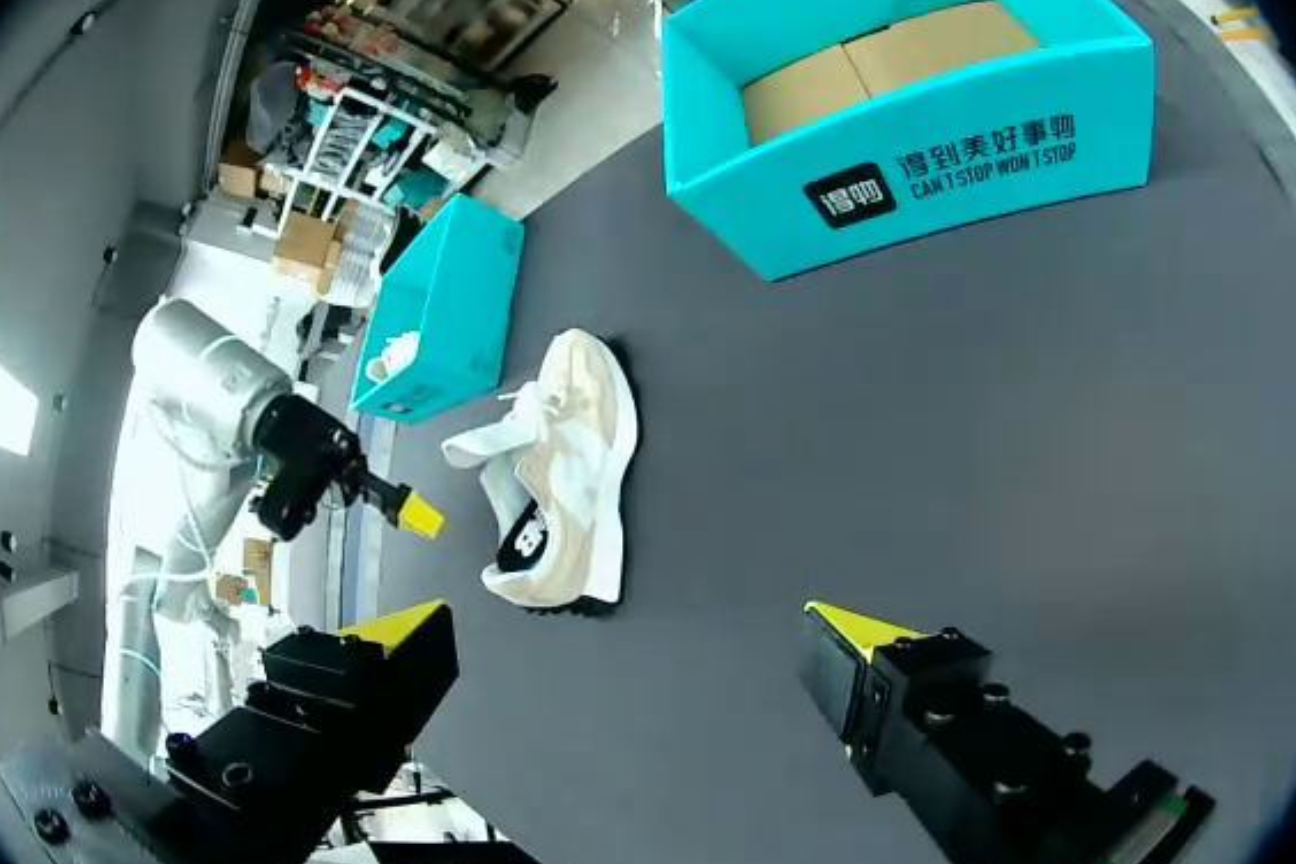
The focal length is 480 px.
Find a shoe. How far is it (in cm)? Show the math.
Pixel: (554, 460)
Opposite edges: (526, 387), (591, 596)
Apparent size = sqrt((591 - 526)^2 + (596 - 387)^2) = 219 px
Actual size ≈ 20.6 cm
Distance from the camera = focal length * actual size / apparent size = 480 * 20.6 / 219 = 45.2 cm
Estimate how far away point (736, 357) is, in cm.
41.0
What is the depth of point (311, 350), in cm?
333.7
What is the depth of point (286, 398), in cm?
35.1
